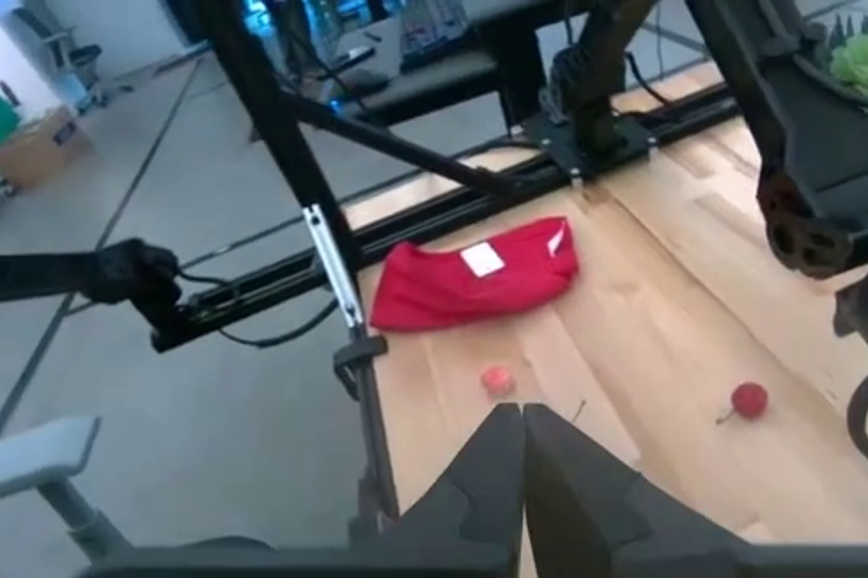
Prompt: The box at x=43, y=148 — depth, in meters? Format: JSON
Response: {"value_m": 4.40}

